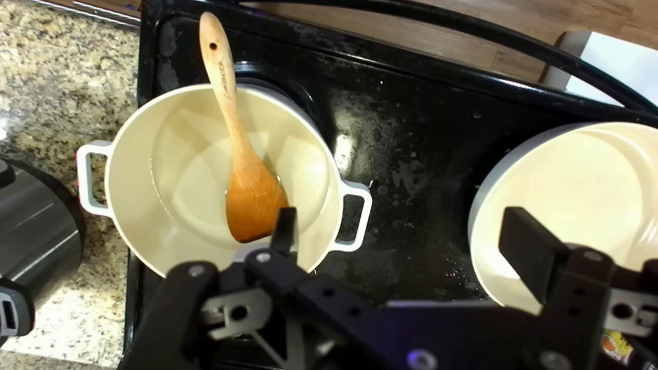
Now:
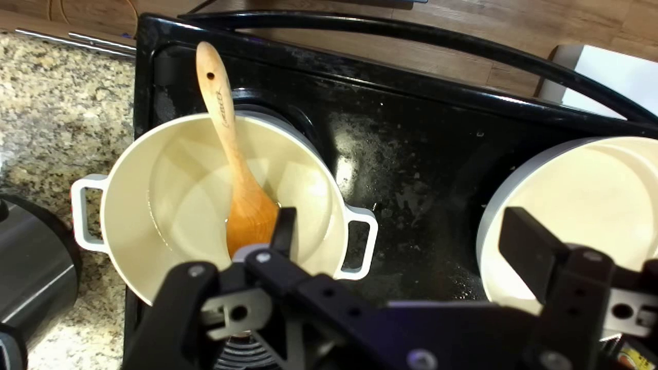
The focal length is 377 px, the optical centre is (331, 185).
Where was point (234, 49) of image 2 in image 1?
[237, 22]
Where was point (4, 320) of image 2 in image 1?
[13, 279]
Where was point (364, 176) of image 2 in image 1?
[361, 153]
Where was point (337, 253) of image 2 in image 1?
[332, 226]
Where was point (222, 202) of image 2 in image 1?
[222, 174]
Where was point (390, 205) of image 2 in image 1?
[386, 183]
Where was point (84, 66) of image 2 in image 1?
[89, 34]
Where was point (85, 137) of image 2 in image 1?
[90, 106]
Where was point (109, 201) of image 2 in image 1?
[113, 169]
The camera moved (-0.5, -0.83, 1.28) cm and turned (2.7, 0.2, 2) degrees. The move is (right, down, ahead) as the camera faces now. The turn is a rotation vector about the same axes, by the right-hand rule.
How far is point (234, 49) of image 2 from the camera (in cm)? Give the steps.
Same point in image 1: (237, 22)
Lens distortion: small
With the camera's turn undone = (237, 22) rotated by (-2.7, -0.2, -2) degrees = (232, 46)
Shift in y = 46 - 49 = -3 px, too small to triangulate
Depth by eye ≈ 42.6 cm
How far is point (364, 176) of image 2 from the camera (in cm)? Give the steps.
Same point in image 1: (361, 153)
Lens distortion: small
With the camera's turn undone = (361, 153) rotated by (-2.7, -0.2, -2) degrees = (359, 170)
Shift in y = 170 - 176 = -6 px, too small to triangulate
Depth by eye ≈ 49.2 cm
